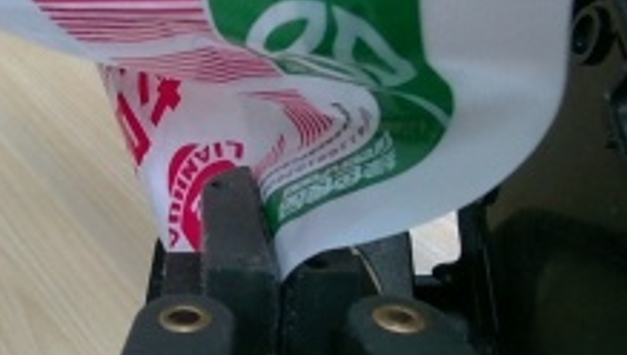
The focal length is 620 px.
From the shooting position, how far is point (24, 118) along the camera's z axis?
330mm

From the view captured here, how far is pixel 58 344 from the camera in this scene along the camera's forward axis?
9.98 inches

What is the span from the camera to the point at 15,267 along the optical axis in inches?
10.90

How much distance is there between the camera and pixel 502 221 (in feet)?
0.485

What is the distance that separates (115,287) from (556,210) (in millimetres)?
199

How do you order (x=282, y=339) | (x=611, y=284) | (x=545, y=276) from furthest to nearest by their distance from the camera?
(x=545, y=276)
(x=611, y=284)
(x=282, y=339)

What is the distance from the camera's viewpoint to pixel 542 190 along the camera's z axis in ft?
0.430

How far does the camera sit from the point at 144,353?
2.56 inches

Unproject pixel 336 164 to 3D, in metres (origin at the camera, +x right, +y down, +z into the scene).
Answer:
(0.003, -0.002, 0.087)

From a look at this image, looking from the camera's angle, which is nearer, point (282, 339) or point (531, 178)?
point (282, 339)

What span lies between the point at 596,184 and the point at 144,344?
80 millimetres

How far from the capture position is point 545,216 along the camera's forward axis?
0.129 meters

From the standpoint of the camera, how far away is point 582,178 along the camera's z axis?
0.382 ft

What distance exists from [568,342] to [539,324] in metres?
0.016

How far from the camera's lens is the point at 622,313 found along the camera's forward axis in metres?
0.103

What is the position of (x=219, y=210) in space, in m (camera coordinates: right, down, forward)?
(-0.015, 0.005, 0.094)

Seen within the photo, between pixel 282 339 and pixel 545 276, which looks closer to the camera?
pixel 282 339

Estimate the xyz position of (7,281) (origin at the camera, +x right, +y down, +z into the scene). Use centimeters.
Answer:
(-14.4, 4.9, 27.3)

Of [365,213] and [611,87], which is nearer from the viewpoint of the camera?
[365,213]

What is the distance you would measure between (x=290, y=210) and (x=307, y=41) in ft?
0.091

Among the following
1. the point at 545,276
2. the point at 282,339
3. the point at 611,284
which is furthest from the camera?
the point at 545,276

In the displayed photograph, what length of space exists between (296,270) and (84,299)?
211 millimetres

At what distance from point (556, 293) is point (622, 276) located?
0.021 meters
